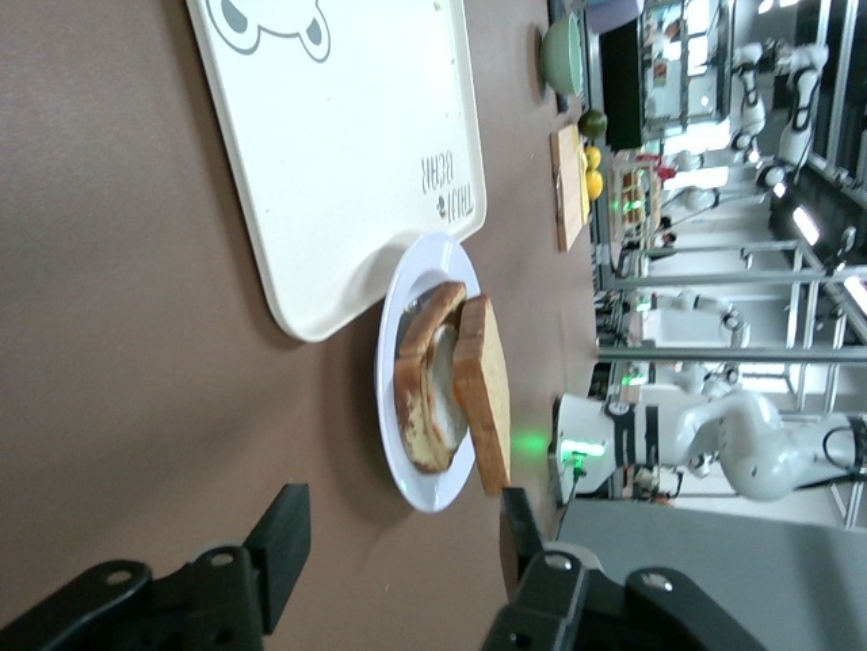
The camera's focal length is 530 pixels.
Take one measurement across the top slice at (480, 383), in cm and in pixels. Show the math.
Physical size ~ 15.0 cm
Edge pixels: (470, 300), (494, 495)
Apparent size = sqrt((494 - 470)**2 + (495 - 300)**2) = 196 px
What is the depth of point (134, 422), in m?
0.213
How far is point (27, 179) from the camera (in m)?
0.177
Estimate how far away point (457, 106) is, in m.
0.544
